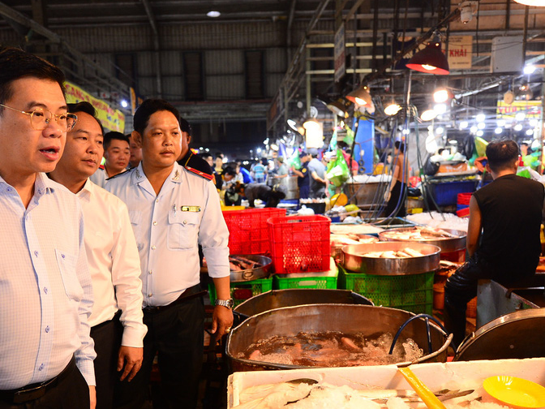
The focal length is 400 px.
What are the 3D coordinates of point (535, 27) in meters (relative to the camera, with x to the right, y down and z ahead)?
(6.33, -4.30, 10.09)

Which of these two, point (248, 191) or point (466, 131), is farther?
point (466, 131)

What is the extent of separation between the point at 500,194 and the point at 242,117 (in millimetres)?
21062

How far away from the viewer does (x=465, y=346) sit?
225 centimetres

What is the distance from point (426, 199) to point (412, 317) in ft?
17.5

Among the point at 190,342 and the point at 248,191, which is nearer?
the point at 190,342

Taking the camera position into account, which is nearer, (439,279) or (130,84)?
(439,279)

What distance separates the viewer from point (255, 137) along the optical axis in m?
27.3

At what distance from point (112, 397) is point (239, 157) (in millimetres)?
26920

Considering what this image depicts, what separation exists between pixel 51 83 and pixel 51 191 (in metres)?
0.45

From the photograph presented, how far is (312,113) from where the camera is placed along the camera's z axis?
10817 mm

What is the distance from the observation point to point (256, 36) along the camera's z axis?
1940 centimetres

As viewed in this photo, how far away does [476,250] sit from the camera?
13.6 ft

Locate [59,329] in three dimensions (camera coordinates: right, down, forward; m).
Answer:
(-0.81, 0.47, 1.50)

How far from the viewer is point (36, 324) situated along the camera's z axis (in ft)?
4.68

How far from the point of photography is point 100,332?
231 cm

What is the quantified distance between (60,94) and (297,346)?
2.06 meters

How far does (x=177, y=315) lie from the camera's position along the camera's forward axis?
2745mm

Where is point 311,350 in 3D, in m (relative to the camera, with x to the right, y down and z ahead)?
(0.25, 0.94, 2.67)

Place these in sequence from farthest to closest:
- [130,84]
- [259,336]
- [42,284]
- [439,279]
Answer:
[130,84] > [439,279] > [259,336] > [42,284]

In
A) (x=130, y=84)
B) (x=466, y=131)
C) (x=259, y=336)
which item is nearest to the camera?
(x=259, y=336)

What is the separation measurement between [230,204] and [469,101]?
1741 centimetres

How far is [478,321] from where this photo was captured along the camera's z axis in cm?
385
